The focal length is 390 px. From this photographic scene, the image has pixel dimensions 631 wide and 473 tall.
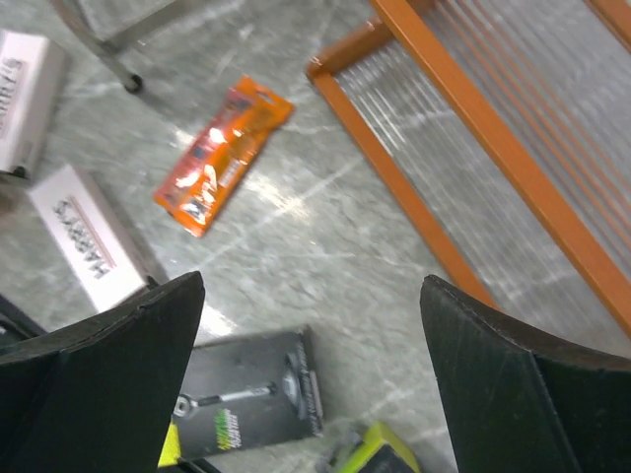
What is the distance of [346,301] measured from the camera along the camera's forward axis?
41.3 centimetres

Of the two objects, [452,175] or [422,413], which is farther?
[452,175]

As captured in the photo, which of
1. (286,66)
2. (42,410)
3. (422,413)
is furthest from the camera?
(286,66)

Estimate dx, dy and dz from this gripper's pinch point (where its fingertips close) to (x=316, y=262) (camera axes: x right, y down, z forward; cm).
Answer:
(-0.1, 1.2, 27.2)

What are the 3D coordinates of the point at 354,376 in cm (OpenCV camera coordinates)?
(3.2, 14.8, 40.2)

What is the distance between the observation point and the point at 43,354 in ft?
0.231

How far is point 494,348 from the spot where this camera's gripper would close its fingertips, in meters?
0.078

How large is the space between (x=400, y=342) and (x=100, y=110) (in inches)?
17.47

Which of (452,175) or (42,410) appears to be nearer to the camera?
(42,410)

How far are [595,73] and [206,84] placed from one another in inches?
17.54

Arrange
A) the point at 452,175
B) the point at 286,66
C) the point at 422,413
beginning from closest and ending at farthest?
1. the point at 422,413
2. the point at 452,175
3. the point at 286,66

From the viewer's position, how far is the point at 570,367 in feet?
0.200

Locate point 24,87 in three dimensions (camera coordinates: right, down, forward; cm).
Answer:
(-34.4, -17.0, 44.2)

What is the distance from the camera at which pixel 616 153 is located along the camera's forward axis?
416 mm

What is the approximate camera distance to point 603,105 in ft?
1.389

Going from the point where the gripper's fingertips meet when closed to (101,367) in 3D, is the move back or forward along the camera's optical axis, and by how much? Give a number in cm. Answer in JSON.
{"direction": "back", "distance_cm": 6.7}

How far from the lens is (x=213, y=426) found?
353 mm

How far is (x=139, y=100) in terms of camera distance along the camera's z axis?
1.524ft

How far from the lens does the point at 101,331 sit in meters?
0.088

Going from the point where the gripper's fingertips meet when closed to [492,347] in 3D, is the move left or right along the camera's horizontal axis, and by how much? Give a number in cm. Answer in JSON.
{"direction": "right", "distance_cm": 4.3}

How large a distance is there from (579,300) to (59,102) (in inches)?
25.07

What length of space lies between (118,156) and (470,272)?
16.45 inches

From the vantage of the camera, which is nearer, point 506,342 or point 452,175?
point 506,342

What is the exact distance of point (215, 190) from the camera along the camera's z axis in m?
0.427

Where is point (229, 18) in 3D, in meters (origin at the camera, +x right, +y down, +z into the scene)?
(-0.115, -0.265, 0.471)

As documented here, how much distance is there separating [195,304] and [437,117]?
0.375m

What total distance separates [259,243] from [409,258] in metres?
0.164
